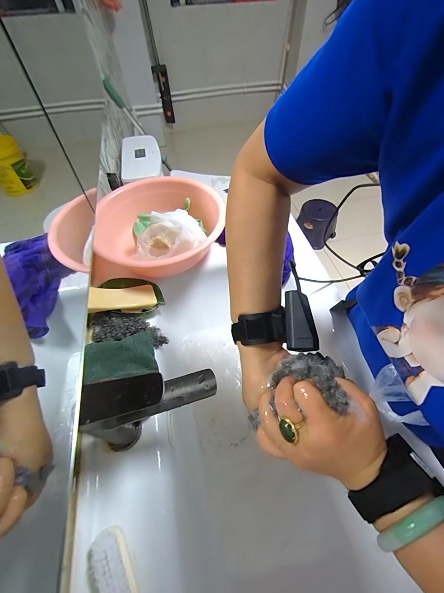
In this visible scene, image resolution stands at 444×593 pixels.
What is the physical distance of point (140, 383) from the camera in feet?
0.901

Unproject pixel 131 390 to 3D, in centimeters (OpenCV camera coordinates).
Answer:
(-9.3, 9.6, 27.1)

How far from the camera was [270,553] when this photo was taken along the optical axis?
0.395 meters

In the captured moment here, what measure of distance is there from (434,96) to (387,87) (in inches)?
1.31

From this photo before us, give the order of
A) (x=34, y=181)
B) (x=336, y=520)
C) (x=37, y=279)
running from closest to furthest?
(x=336, y=520) < (x=37, y=279) < (x=34, y=181)

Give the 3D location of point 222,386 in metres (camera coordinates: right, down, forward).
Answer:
(0.000, 0.190, 0.560)

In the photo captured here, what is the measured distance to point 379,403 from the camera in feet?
1.069

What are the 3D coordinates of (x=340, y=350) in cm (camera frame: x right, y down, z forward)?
(21.2, 9.6, 47.1)

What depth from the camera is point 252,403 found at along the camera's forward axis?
0.965 ft

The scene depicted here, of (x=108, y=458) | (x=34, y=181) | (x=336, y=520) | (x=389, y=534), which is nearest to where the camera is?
(x=389, y=534)

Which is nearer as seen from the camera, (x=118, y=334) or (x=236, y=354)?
(x=118, y=334)

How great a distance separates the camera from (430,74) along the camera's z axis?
0.159 meters

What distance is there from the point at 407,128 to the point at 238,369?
486 millimetres

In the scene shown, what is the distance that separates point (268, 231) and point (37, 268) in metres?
0.501

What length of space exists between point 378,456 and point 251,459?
306mm

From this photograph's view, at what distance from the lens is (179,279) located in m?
0.611

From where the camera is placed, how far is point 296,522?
420mm

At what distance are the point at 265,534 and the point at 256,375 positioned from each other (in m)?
0.304

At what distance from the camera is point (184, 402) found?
12.40 inches

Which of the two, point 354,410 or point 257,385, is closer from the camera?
point 354,410

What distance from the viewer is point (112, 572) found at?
290 millimetres

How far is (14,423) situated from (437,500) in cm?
39.5

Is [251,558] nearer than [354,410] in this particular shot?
No
